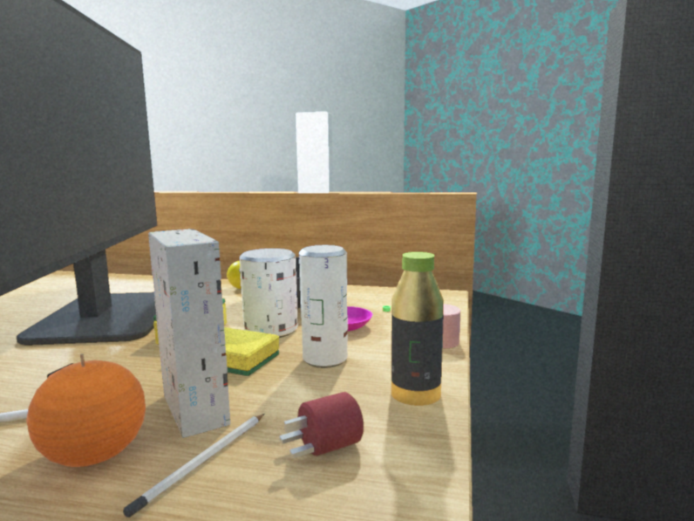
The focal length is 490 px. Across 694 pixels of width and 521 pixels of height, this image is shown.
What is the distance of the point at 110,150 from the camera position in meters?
0.75

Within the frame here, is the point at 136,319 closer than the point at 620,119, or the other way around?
the point at 136,319

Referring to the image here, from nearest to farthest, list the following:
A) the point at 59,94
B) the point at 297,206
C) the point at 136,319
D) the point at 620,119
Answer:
the point at 59,94
the point at 136,319
the point at 297,206
the point at 620,119

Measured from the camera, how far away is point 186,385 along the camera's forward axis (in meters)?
0.41

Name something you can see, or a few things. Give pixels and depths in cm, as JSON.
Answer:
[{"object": "can", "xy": [268, 291], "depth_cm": 62.9}, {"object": "bottle", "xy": [417, 333], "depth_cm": 45.3}, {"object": "monitor", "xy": [71, 166], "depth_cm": 62.8}, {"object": "pencil", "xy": [188, 468], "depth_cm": 36.7}]

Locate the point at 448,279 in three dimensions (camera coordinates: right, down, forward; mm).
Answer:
(206, 39, 984)

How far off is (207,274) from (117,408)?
121mm

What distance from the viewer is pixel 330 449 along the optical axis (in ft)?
1.25

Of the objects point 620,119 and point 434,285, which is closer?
point 434,285

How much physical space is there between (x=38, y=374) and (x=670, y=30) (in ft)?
5.22

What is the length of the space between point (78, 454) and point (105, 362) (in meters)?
0.07

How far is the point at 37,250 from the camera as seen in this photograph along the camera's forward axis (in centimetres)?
54.3

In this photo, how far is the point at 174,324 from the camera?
15.62 inches

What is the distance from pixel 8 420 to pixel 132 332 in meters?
0.21

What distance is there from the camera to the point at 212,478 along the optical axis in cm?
36.4

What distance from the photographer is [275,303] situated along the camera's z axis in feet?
2.08

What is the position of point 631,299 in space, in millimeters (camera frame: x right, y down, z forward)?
(845, 116, 1443)

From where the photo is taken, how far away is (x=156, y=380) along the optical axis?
529mm
